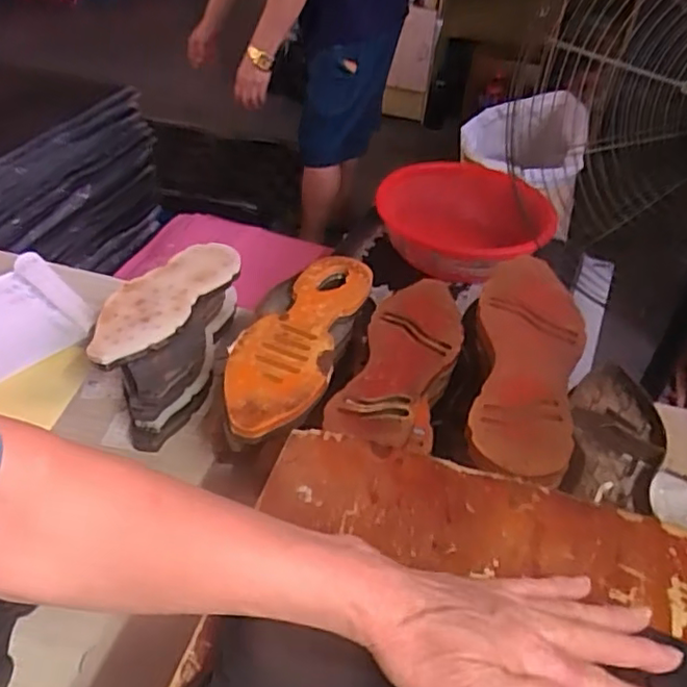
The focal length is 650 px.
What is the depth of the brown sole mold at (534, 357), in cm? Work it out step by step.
Edge pixels: (537, 257), (518, 476)
Actual span ≈ 22.6 cm
Span in pixels = √((537 − 518)² + (476 − 257)²) = 220 px
Depth = focal length × actual span ÷ span in pixels = 650 × 22.6 ÷ 220 = 66.8 cm
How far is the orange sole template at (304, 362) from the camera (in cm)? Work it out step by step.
Edge pixels: (335, 255), (238, 448)
Actual span ≈ 22.9 cm
Span in pixels = √((335 − 238)² + (448 − 255)²) = 216 px
Depth = focal length × actual span ÷ span in pixels = 650 × 22.9 ÷ 216 = 68.9 cm
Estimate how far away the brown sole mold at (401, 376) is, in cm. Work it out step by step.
Edge pixels: (424, 279), (373, 443)
Actual span ≈ 17.8 cm
Span in pixels = √((424 − 373)² + (443 − 279)²) = 172 px
Depth = focal length × actual span ÷ span in pixels = 650 × 17.8 ÷ 172 = 67.3 cm
